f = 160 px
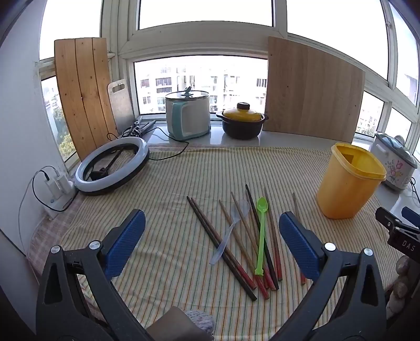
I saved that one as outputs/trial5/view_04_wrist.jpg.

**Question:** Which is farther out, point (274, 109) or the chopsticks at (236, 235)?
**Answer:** point (274, 109)

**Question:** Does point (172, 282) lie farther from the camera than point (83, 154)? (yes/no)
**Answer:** No.

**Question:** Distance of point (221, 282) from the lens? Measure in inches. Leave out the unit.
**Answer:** 7.8

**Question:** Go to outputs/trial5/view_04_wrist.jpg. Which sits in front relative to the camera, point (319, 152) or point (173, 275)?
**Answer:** point (173, 275)

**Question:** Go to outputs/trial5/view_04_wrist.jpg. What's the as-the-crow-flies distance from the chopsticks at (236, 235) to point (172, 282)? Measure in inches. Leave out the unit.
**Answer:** 5.3

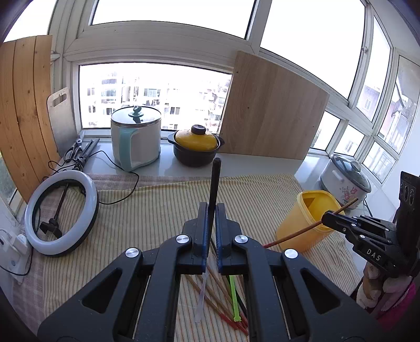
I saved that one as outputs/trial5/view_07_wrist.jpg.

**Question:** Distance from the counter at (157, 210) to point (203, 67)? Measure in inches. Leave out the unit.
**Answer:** 19.9

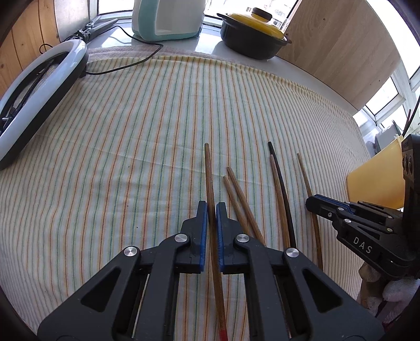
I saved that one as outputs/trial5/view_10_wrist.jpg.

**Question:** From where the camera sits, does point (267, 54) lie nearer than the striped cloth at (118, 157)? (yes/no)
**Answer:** No.

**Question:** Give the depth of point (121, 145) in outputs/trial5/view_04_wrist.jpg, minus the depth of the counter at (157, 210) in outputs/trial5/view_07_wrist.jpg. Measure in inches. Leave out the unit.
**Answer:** 4.3

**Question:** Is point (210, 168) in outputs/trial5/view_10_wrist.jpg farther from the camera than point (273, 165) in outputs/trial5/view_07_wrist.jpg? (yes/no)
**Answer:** No.

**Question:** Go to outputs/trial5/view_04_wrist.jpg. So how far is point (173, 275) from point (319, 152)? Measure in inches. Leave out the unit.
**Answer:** 23.3

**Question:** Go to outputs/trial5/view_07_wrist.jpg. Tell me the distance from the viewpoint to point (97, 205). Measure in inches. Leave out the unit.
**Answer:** 11.4

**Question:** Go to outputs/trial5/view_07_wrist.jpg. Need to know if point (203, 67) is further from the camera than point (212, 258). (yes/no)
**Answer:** Yes.

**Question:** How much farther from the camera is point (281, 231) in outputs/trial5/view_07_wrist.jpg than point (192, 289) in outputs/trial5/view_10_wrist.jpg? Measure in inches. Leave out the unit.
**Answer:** 9.8

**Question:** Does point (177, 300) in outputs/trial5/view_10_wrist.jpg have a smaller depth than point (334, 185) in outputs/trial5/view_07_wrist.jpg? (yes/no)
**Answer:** Yes.

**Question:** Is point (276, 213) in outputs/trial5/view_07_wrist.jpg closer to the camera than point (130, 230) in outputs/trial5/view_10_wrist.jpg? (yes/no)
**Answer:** No.

